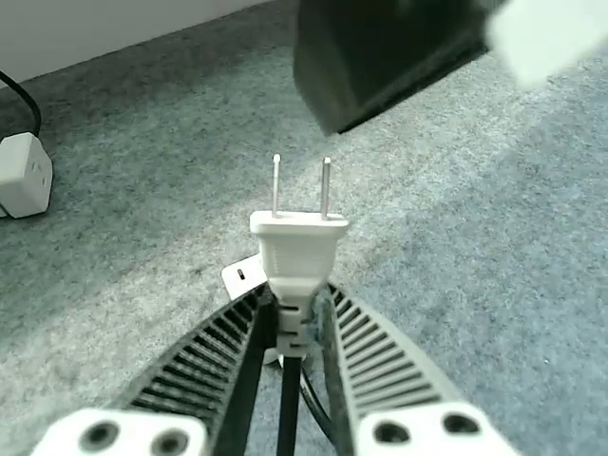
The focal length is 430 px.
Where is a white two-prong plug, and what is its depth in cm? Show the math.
Position in the image: (298, 241)
Edge pixels: (259, 242), (332, 266)
Size in the image = sqrt((332 - 259)^2 + (266 - 242)^2) = 77 px
Real size: about 2.2 cm
Depth = focal length * real size / size in the image = 430 * 2.2 / 77 = 12.3 cm
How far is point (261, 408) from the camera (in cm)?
18.7
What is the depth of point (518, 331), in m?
0.218
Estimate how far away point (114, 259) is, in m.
0.238
